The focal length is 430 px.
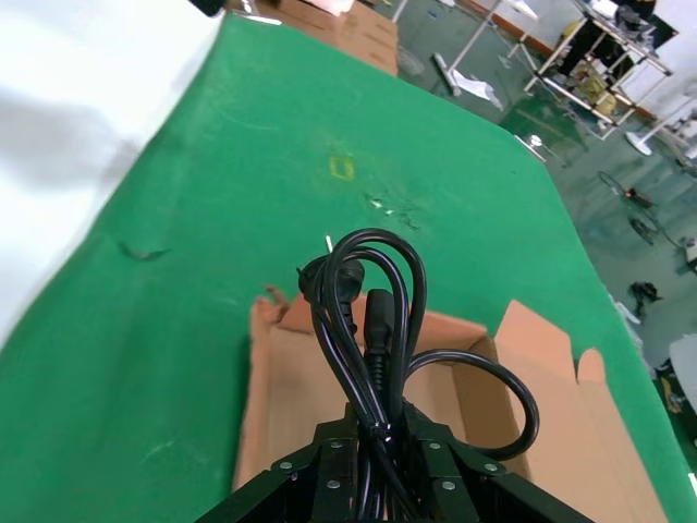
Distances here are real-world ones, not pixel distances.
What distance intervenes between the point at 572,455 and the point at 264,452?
0.276 meters

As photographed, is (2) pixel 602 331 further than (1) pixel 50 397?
Yes

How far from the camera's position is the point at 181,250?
34.2 centimetres

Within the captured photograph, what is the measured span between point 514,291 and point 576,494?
23.6 cm

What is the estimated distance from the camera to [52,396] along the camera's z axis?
24.5cm

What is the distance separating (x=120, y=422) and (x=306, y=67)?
20.85 inches

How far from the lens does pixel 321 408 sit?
1.039ft

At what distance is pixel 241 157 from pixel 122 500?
31.7 cm

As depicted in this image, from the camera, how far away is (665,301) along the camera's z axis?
263.8 centimetres

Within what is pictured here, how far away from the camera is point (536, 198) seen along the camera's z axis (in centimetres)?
71.1

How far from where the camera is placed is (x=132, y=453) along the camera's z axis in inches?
9.72

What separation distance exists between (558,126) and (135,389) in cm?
423.9

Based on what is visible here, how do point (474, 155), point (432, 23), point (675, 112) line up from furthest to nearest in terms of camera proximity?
point (675, 112) → point (432, 23) → point (474, 155)

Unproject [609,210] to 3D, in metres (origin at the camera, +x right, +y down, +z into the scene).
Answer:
(1.918, -0.395, 3.140)

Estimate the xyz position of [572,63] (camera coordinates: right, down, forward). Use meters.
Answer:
(2.143, -1.939, 4.087)

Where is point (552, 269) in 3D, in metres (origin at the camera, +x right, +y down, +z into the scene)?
(0.284, 0.008, 0.597)

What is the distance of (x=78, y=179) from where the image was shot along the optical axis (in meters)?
0.340

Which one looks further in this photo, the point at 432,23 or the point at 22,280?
the point at 432,23

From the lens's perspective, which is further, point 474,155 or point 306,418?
point 474,155

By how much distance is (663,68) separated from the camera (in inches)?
146.31

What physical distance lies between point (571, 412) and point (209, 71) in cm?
54.2

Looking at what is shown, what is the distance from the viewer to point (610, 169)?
146.62 inches

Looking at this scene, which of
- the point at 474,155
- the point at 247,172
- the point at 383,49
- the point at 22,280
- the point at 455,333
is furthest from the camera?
the point at 383,49
